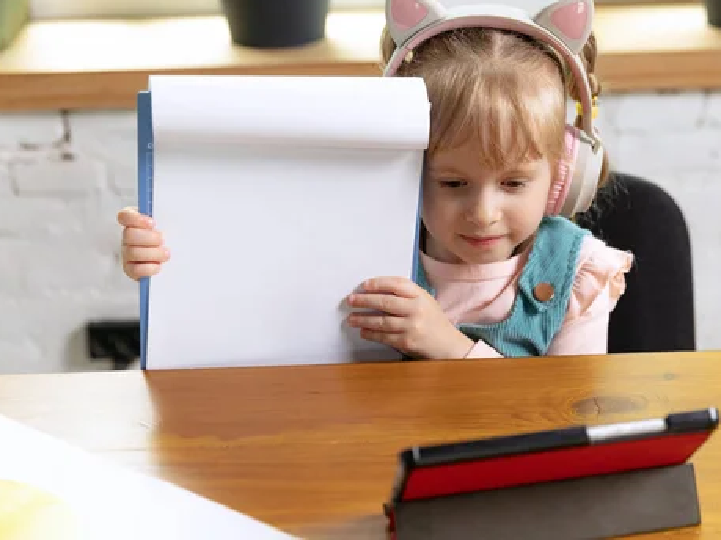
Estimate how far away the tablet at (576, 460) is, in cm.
65.6
